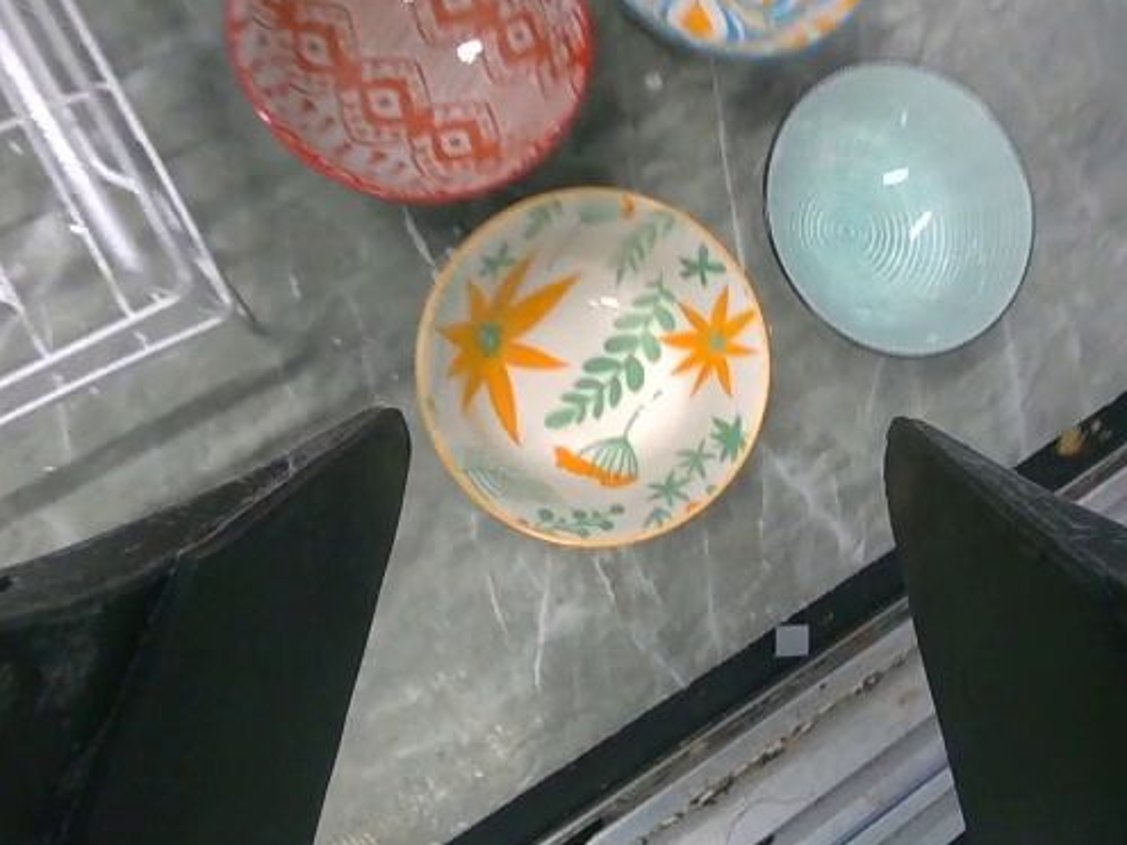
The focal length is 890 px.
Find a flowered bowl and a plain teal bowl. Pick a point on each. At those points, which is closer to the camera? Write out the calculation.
Flowered bowl: at (590, 345), depth ≈ 34.6 cm
Plain teal bowl: at (898, 197), depth ≈ 38.1 cm
Depths: 34.6 < 38.1
Closer to the camera: flowered bowl
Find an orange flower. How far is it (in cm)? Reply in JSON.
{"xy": [488, 349], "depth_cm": 33.0}
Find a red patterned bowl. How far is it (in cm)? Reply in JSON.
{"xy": [413, 35], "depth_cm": 34.0}
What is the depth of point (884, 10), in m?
0.41
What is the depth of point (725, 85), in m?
0.38
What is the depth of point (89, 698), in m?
0.07
